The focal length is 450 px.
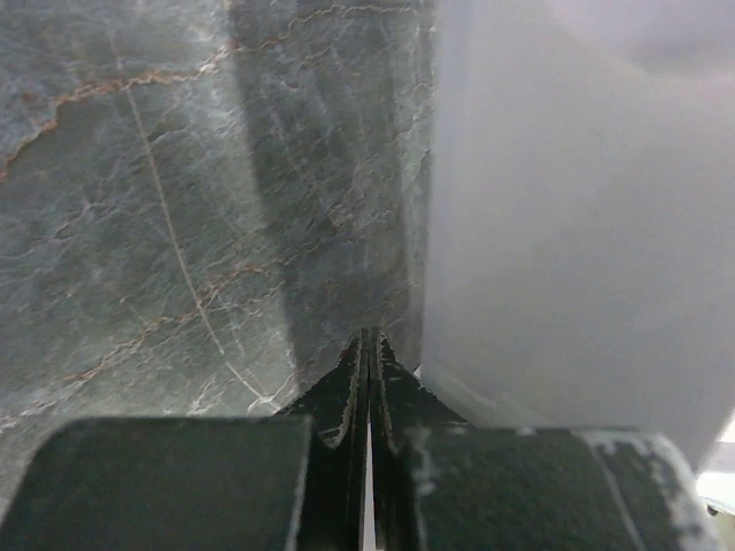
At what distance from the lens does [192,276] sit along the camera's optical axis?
0.13m

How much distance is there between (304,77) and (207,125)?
0.135 feet

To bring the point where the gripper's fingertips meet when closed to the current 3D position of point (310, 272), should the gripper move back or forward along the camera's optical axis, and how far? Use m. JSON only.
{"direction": "forward", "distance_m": 0.025}

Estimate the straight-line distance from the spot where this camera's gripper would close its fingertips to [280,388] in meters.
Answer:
0.05

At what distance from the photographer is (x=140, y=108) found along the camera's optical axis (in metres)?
0.11

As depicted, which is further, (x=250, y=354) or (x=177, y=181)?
(x=250, y=354)

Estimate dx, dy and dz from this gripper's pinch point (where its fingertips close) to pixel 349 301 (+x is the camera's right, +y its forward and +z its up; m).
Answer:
(-0.009, 0.050, 0.008)

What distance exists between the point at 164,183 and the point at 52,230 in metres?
0.03

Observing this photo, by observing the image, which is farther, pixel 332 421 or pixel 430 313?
pixel 430 313

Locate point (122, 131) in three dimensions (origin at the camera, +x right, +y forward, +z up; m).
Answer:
(-0.060, 0.106, 0.035)

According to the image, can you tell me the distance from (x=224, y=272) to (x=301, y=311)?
42 millimetres

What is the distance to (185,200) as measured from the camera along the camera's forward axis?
4.86 inches

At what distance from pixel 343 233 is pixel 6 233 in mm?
112

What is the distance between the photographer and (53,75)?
9.2cm

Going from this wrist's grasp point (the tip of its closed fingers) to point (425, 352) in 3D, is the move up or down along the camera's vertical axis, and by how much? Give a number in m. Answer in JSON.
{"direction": "down", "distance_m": 0.028}

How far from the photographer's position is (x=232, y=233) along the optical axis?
14.0cm

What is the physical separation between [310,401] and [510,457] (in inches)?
2.31

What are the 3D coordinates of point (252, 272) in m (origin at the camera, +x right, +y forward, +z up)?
(-0.041, 0.150, 0.002)

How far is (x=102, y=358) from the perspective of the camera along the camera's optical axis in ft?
0.38

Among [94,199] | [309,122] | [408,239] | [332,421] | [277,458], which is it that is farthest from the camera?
[408,239]

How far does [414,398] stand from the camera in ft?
0.28

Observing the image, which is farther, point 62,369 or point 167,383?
point 167,383

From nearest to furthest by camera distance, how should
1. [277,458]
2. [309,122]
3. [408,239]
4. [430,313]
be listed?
[277,458]
[309,122]
[408,239]
[430,313]

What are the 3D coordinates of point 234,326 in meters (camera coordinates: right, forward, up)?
(-0.046, 0.149, -0.016)

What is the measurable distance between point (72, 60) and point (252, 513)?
10.6 centimetres

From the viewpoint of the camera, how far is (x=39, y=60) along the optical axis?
9.0 centimetres

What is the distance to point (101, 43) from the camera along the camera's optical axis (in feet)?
0.32
